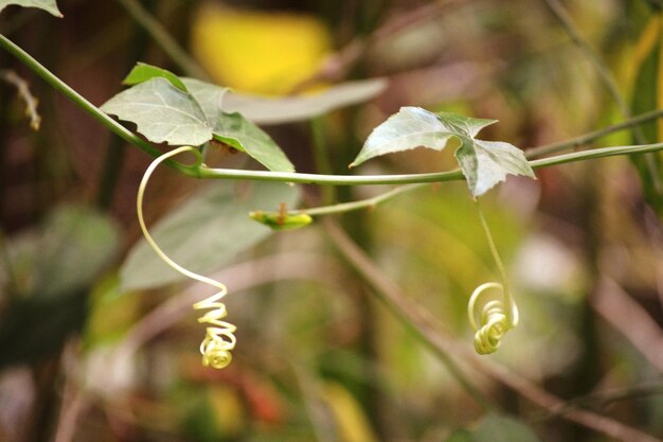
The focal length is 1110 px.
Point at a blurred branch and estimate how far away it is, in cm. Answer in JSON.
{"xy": [398, 304], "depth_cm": 44.2}
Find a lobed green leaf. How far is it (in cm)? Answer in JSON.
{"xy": [189, 115], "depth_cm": 29.7}
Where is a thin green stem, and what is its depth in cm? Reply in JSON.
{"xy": [359, 202], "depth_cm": 34.9}
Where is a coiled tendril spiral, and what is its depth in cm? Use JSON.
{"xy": [212, 303], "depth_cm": 30.2}
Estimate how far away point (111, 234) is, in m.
0.459
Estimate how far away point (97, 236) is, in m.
0.460
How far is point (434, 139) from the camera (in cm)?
27.8
